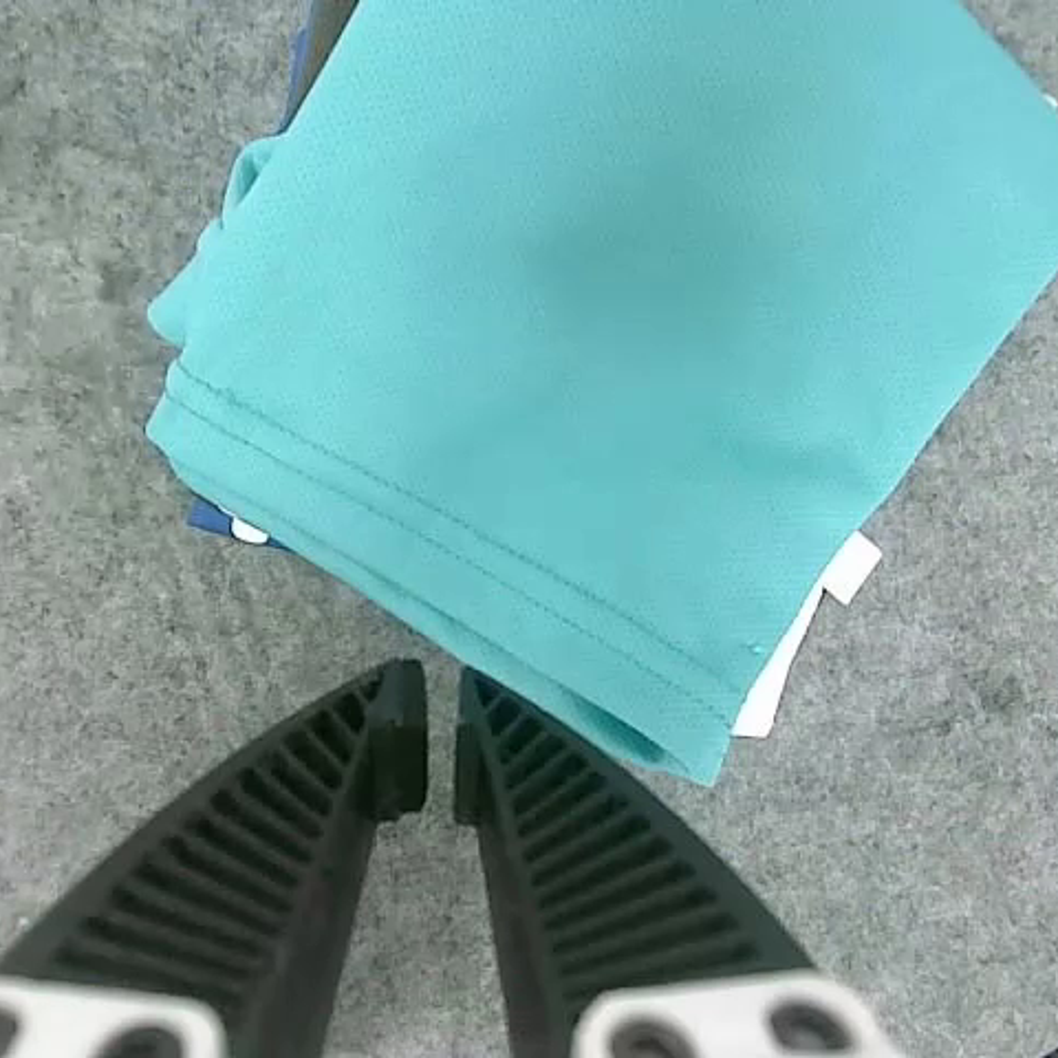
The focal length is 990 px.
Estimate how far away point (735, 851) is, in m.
0.290
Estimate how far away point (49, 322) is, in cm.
25.9
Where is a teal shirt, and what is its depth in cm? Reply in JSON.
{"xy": [651, 331], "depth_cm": 19.6}
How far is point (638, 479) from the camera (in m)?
0.200
